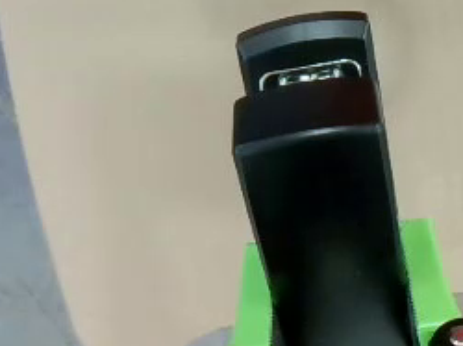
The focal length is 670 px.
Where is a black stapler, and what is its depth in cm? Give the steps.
Position in the image: (328, 239)
Edge pixels: (258, 252), (399, 229)
Span in the image = sqrt((399 - 258)^2 + (252 - 229)^2) = 143 px
Real span: about 2.6 cm
Distance from the camera = focal length * real span / span in the image = 670 * 2.6 / 143 = 12.2 cm
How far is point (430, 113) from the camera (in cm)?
58.7
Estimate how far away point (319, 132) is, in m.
0.115
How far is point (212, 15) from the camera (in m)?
0.546
